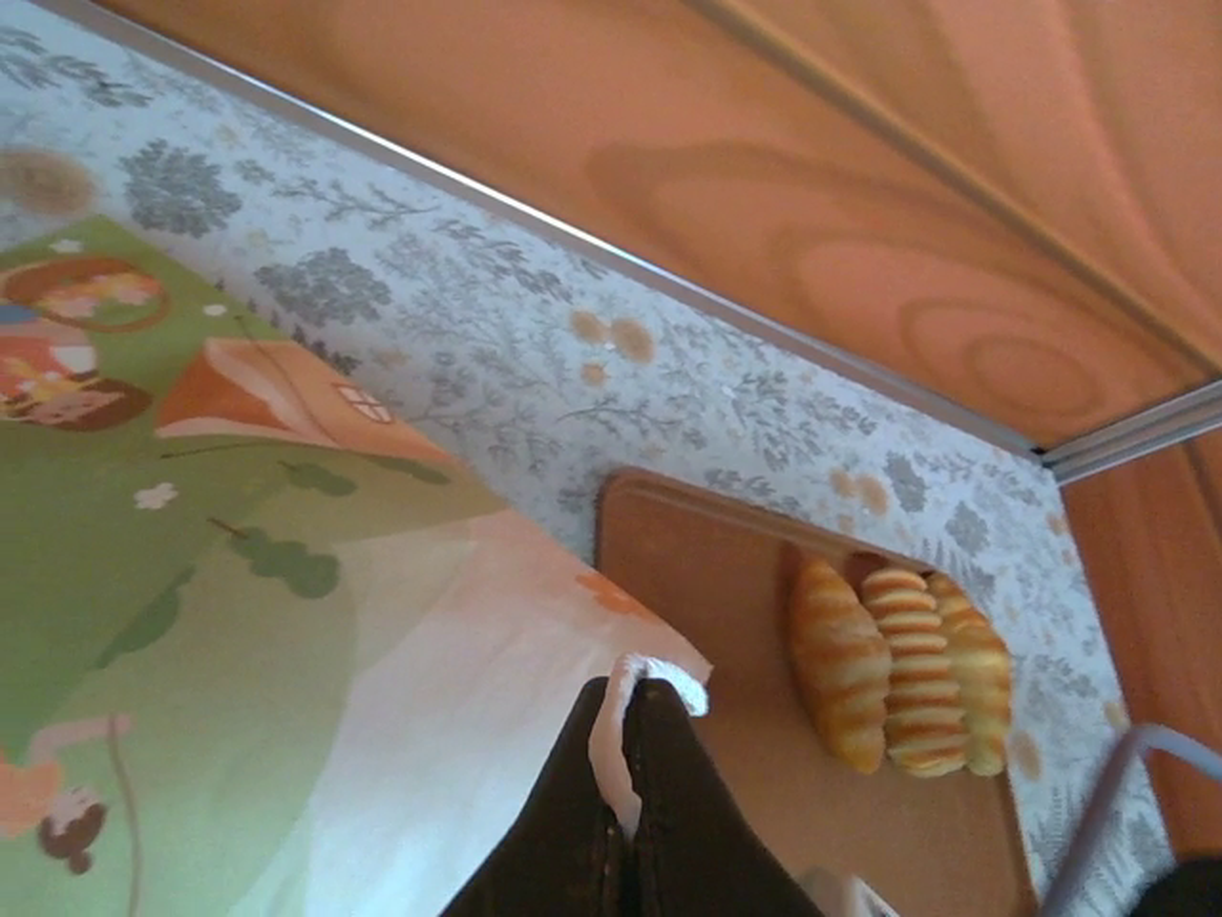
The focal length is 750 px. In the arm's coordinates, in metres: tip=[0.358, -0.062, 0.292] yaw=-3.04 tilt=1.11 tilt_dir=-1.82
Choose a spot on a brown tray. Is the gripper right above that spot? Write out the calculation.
Brown tray: at (707, 558)
Spot straight below the gripper: (232, 835)
Error right in the image ≈ 0.256 m
Error up in the image ≈ 0.178 m
Image right, in the arm's axes = (cos(yaw), sin(yaw)) = (cos(-3.04), sin(-3.04)) = (-0.995, -0.101)
Image up, in the arm's axes = (-sin(yaw), cos(yaw)) = (0.101, -0.995)
Move = error right * image right + error up * image up = 0.256 * (-0.995, -0.101) + 0.178 * (0.101, -0.995) = (-0.237, -0.203) m
Goal = tip + move = (0.358, -0.062) + (-0.237, -0.203) = (0.121, -0.265) m
Distance to move = sqrt((-0.237)^2 + (-0.203)^2) = 0.312 m
Lined up (within 0.02 m)? 0.312 >= 0.02, so no
